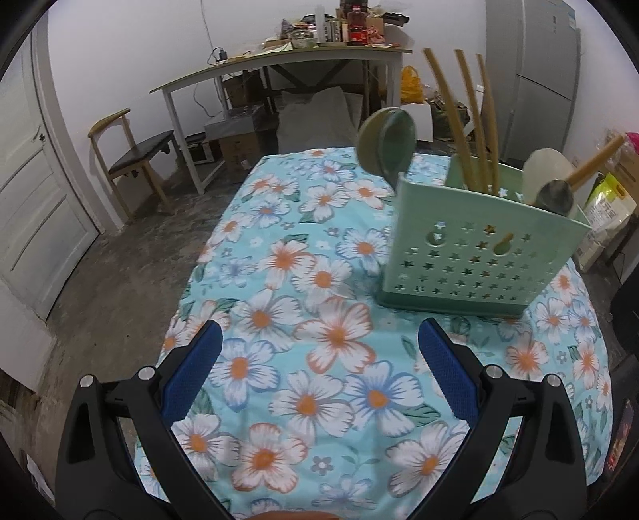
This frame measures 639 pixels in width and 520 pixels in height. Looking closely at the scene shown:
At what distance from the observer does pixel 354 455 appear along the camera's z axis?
0.14 metres

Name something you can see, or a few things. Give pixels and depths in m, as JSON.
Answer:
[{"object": "chair", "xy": [132, 156], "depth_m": 1.013}, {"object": "floral tablecloth", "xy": [319, 320], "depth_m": 0.225}, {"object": "green perforated utensil holder", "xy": [479, 256], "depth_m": 0.168}]

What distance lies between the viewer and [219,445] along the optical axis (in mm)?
149

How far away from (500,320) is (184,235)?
4.225 ft

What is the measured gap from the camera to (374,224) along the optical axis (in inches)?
11.96

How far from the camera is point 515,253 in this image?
0.509ft

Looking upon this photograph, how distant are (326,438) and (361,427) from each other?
2.9 centimetres

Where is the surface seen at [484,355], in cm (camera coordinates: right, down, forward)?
(16.0, 9.8, 18.6)

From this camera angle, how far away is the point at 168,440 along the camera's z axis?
37 millimetres

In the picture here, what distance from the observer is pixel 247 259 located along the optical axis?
0.29 meters

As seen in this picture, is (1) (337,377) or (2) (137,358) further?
(2) (137,358)

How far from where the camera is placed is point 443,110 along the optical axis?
1488 millimetres

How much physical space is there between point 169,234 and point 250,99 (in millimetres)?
1190

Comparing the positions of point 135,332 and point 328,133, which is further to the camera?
point 328,133

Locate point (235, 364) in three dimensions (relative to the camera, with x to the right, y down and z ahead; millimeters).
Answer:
(-77, 98, 196)

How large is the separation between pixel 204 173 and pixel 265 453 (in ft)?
5.72

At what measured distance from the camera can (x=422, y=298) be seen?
0.22 m

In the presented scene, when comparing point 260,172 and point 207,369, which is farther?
point 260,172
